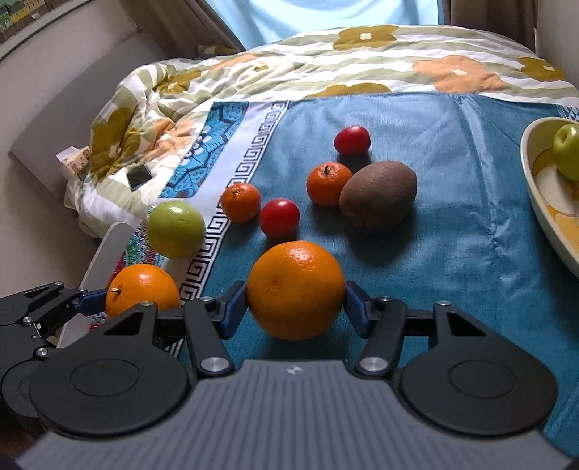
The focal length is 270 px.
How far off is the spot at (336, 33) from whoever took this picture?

Somewhere near 957 mm.

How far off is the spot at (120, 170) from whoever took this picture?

Somewhere near 800 mm.

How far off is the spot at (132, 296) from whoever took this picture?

Somewhere near 147 mm.

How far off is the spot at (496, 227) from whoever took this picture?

Somewhere near 162 mm.

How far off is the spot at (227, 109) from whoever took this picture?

Somewhere near 375 mm.

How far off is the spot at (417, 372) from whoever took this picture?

Somewhere near 50 mm.

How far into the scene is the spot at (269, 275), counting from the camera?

I'd say 121 mm.

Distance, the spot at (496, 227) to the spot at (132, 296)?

My estimate is 261 mm.

